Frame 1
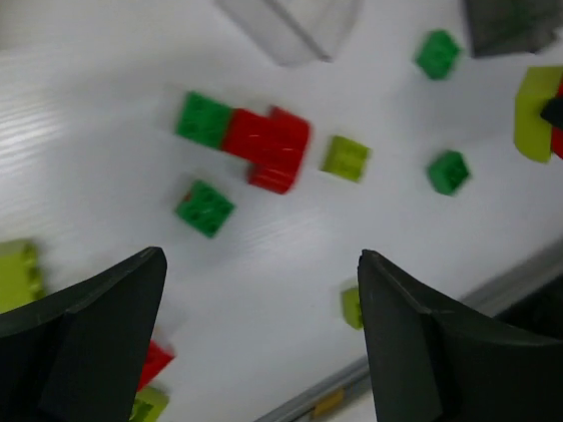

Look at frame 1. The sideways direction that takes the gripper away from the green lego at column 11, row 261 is right.
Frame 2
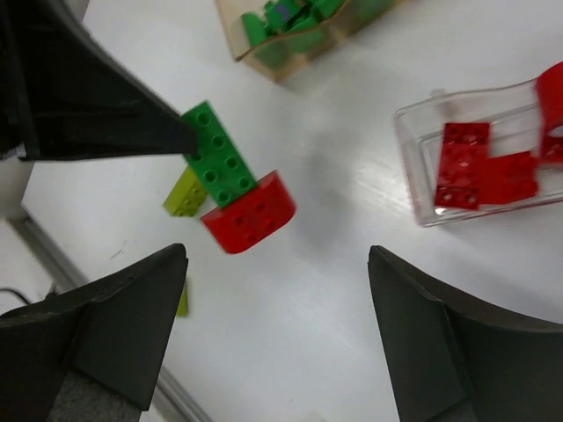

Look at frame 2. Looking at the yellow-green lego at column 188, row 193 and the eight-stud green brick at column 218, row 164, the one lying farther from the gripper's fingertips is the yellow-green lego.
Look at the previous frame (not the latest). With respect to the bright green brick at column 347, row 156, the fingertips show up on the left side of the frame.
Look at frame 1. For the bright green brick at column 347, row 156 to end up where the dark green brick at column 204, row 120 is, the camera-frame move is 0.108m left, 0.016m up and 0.058m back.
